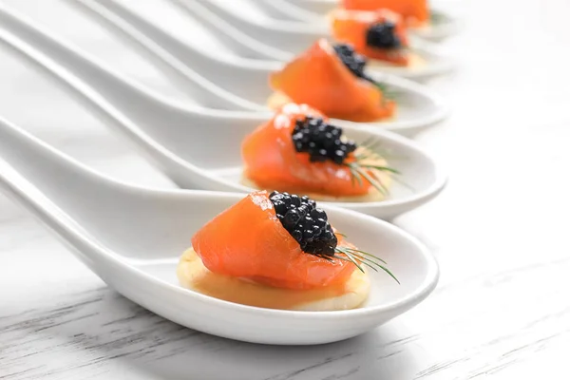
Looking through the camera, the green dill sprig at 362,259 is about 0.315 metres away.
In real life, the appetizer on spoon at 278,257 is about 0.043 metres long.
Measured along its longest side, the pale cracker base at 270,294 is about 0.039 metres.
Judging by eye, the appetizer on spoon at 278,257 is 0.292 metres from the camera.
